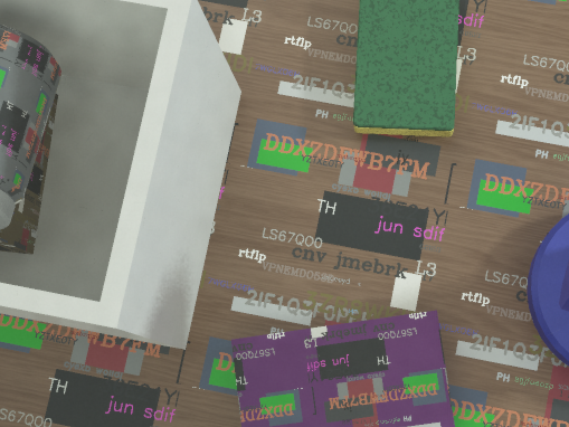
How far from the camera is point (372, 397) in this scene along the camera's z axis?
848 millimetres

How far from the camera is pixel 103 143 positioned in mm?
918

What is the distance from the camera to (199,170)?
0.817 meters

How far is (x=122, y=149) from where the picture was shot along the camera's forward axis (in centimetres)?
91.6

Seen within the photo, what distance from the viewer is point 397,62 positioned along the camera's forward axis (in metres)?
0.883

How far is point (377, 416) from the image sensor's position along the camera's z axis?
84.5 centimetres

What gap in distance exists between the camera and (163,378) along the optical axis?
88.7 cm

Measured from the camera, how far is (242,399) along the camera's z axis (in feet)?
2.808

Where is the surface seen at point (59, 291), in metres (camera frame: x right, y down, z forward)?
(-0.167, 0.058, 0.902)

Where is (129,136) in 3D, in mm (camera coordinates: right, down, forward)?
(-118, -58, 917)

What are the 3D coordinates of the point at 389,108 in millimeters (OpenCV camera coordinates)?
(77, -77, 878)

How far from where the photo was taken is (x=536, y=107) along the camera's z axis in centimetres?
89.4
